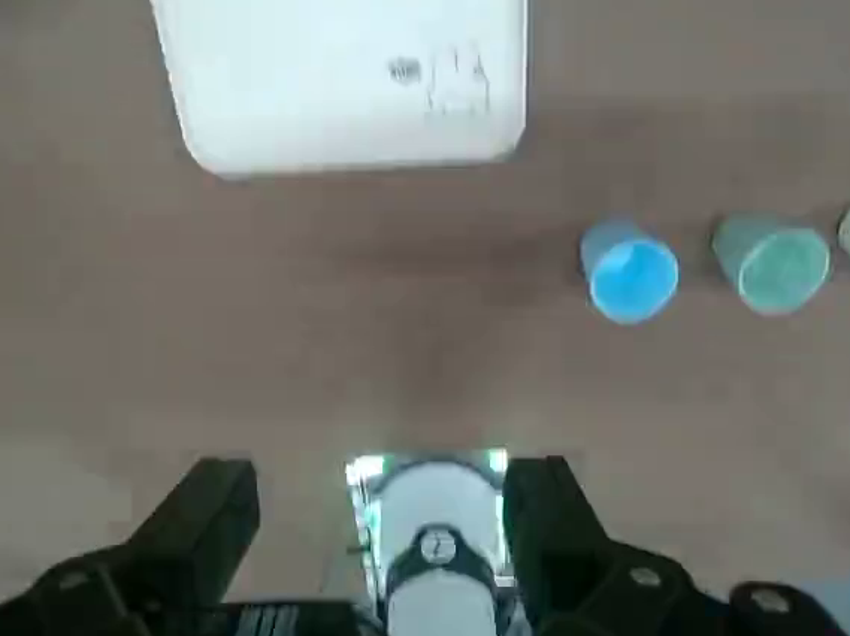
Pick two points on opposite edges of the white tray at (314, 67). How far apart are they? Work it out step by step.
Physical span ≈ 31.5 cm
Edges: (162, 50), (528, 50)
Apparent span = 528 − 162 = 366 px
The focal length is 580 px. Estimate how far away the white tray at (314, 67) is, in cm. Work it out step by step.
Distance = focal length × physical span / apparent span = 580 × 31.5 / 366 = 49.9 cm
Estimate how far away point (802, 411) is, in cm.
67.0
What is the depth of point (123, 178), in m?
0.545
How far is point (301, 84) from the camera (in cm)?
50.8
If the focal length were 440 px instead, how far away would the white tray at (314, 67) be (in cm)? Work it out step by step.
Distance = focal length × physical span / apparent span = 440 × 31.5 / 366 = 37.9 cm
